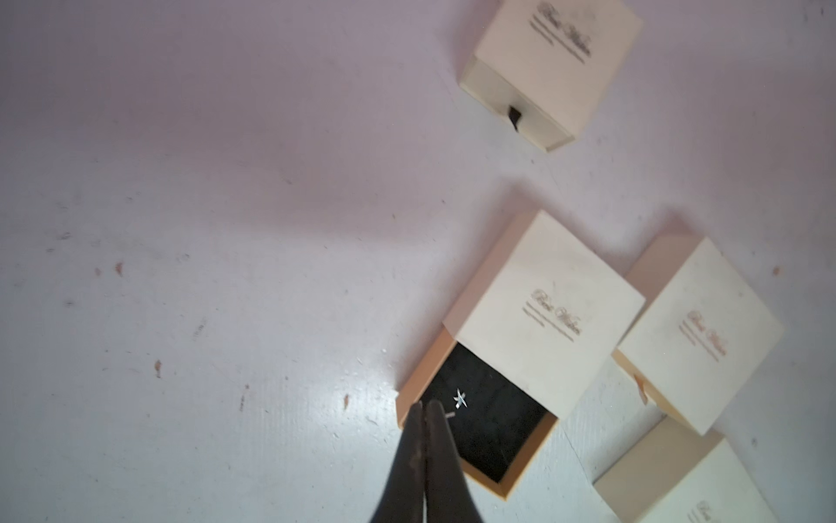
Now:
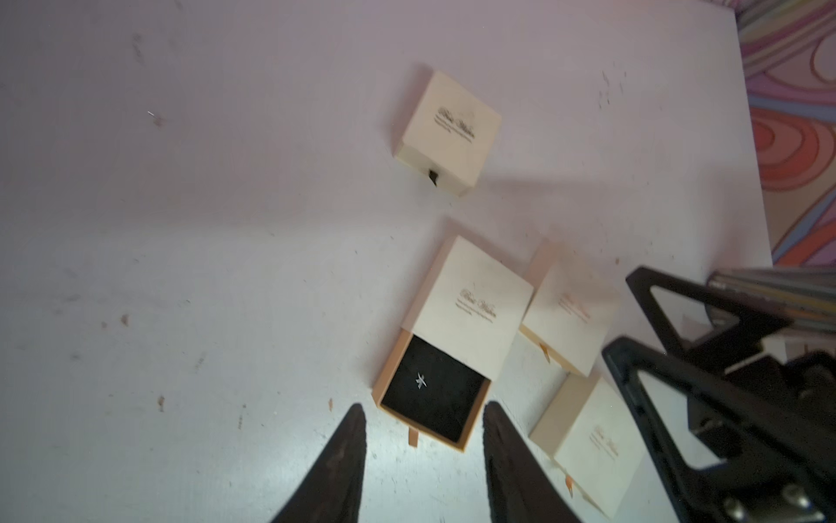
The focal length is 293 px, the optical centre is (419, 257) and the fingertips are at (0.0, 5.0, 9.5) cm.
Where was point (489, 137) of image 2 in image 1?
[614, 56]
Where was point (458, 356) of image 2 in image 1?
[515, 379]
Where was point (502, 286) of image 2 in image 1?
[596, 292]
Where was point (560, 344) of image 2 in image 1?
[667, 383]
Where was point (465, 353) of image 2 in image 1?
[527, 376]
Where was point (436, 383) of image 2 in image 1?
[480, 405]
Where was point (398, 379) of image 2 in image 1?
[432, 390]
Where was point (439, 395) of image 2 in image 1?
[481, 420]
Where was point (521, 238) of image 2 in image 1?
[631, 222]
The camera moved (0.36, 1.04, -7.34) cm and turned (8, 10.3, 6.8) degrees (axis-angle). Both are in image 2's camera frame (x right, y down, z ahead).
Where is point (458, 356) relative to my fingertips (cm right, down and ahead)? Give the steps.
Same point in image 1: (515, 379)
Lens distortion: small
With the camera's turn undone = (515, 379) rotated by (-8, -10.3, -6.8) degrees = (480, 413)
Shift in y = 413 − 356 = 57 px
Pixels from centre = 413 − 257 = 156 px
Depth = (focal length × move down − pixels from centre × move ahead) ÷ shift = (293 × 1.04 − 156 × (-7.34)) ÷ 57 = (304.72 − (-1145.04)) ÷ 57 = 1449.76 ÷ 57 = 25.4 cm
Right of the camera ≈ 3.4 cm
Down from the camera ≈ 8.1 cm
From the fingertips = (right, down, depth) − fingertips = (3.4, 8.1, 25.4) − (0.0, 5.0, 9.5) = (3.4, 3.1, 15.9) cm
Is that point where the fingertips would close? no
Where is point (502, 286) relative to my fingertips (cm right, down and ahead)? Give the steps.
Same point in image 1: (596, 292)
Lens distortion: small
With the camera's turn undone = (596, 292) rotated by (-8, -10.3, -6.8) degrees = (538, 312)
Shift in x = 538 − 502 = 36 px
Pixels from centre = 538 − 419 = 119 px
Depth = (focal length × move right − pixels from centre × move ahead) ÷ shift = (293 × 0.36 − 119 × (-7.34)) ÷ 36 = (105.48 − (-873.46)) ÷ 36 = 978.94 ÷ 36 = 27.2 cm
Right of the camera = (x − centre x) × depth ÷ focal length = (502 − 419) × 27.2 ÷ 293 = 7.7 cm
Down from the camera = (y − centre y) × depth ÷ focal length = (286 − 257) × 27.2 ÷ 293 = 2.7 cm
From the fingertips = (right, down, depth) − fingertips = (7.7, 2.7, 27.2) − (0.0, 5.0, 9.5) = (7.7, -2.3, 17.7) cm
Is that point where the fingertips would close? no
